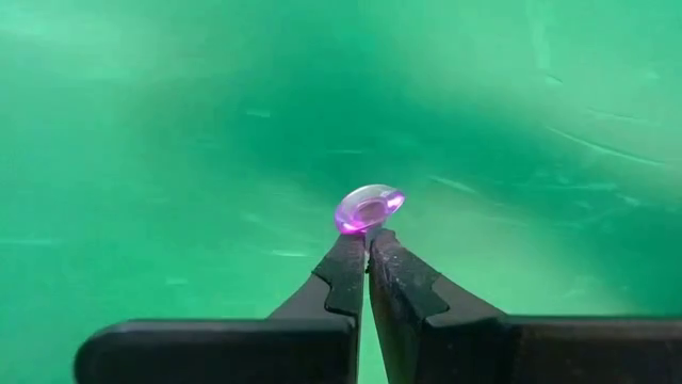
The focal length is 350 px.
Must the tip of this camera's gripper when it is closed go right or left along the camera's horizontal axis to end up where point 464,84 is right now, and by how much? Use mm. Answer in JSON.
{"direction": "right", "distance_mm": 32}

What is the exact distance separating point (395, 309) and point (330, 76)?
0.264ft

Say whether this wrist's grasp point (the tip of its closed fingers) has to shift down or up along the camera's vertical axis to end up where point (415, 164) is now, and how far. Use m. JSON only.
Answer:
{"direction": "up", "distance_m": 0.029}

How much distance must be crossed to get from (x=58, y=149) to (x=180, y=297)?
3.06 inches

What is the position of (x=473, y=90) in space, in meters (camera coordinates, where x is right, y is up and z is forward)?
(0.046, 0.035, 0.119)

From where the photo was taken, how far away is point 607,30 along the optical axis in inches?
4.32

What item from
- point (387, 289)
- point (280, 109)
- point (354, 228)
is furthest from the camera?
point (280, 109)

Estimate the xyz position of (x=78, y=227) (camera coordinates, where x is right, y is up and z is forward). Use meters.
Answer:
(-0.111, -0.015, 0.145)

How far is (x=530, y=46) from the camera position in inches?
4.43

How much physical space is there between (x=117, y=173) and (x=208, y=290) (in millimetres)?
62

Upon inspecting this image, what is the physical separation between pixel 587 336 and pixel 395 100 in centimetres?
9.9

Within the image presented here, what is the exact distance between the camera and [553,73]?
0.379 ft

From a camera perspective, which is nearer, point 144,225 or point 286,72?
point 286,72

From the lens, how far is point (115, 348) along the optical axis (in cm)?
3.3

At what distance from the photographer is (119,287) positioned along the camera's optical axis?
0.512ft

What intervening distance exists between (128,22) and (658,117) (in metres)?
0.185

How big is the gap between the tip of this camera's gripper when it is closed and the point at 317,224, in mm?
39

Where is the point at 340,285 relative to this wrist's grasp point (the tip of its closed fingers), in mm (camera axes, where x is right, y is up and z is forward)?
(-11, 0, -40)

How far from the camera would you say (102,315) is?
161 millimetres

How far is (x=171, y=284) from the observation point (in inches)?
6.09

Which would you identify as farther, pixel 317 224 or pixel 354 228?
pixel 317 224

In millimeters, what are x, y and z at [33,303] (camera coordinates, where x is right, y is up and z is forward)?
(-143, -52, 159)

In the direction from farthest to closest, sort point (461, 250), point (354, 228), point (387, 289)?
point (461, 250)
point (354, 228)
point (387, 289)

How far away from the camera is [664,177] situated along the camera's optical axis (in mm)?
128

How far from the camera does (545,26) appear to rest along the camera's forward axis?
0.361 ft

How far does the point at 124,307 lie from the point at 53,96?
0.096 metres
